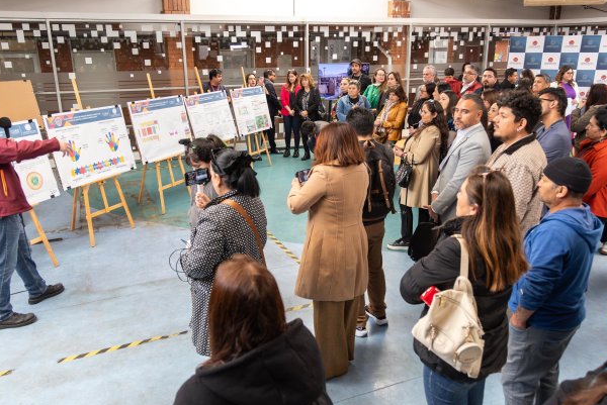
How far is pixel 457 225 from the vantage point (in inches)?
76.1

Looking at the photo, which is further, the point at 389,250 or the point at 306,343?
the point at 389,250

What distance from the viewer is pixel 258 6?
1054 cm

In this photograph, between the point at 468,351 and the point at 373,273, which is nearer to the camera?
the point at 468,351

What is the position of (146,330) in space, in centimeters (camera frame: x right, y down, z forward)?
(-123, 101, 358)

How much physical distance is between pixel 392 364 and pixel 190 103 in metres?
5.09

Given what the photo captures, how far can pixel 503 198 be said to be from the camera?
69.5 inches

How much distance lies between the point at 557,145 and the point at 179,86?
25.1ft

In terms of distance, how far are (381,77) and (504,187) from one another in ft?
20.5

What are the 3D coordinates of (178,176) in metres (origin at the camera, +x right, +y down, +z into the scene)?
(-2.15, -0.45, 7.83)

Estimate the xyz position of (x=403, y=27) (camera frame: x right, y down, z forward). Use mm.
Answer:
(2331, -4098, 10701)

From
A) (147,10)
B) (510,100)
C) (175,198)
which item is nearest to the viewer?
(510,100)

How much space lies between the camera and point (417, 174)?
171 inches

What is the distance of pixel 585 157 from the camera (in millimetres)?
3713

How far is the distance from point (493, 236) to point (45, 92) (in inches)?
350

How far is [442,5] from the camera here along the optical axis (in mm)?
11888

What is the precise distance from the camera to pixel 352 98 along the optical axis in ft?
22.0

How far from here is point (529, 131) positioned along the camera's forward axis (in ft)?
10.3

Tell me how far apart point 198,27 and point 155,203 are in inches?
175

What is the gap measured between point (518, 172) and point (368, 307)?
4.98 feet

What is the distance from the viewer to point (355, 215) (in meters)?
2.69

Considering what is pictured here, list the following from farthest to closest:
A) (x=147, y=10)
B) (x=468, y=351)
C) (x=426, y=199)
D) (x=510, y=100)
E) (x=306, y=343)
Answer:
(x=147, y=10), (x=426, y=199), (x=510, y=100), (x=468, y=351), (x=306, y=343)

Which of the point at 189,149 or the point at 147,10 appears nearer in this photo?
the point at 189,149
